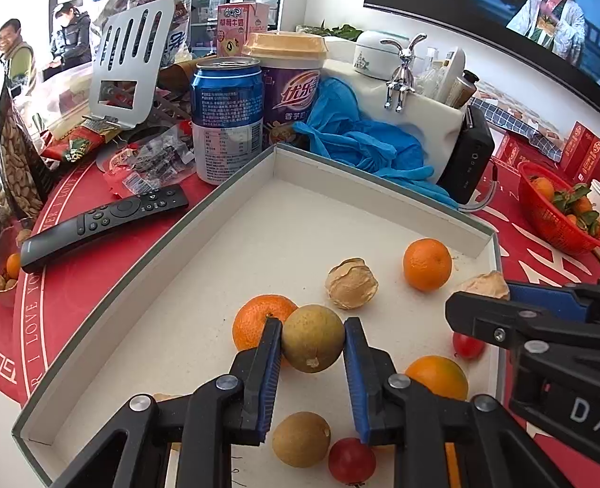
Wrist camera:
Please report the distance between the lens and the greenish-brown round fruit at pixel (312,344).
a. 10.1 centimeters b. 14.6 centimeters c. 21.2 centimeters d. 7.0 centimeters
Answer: a
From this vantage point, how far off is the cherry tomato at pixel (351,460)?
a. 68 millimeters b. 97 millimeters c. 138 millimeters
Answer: b
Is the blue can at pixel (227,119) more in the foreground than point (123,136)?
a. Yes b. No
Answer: a
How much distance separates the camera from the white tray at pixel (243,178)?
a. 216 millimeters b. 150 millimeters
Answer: a
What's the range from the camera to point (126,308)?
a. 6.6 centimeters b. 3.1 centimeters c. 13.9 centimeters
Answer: c
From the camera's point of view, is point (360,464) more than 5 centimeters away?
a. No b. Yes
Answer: b
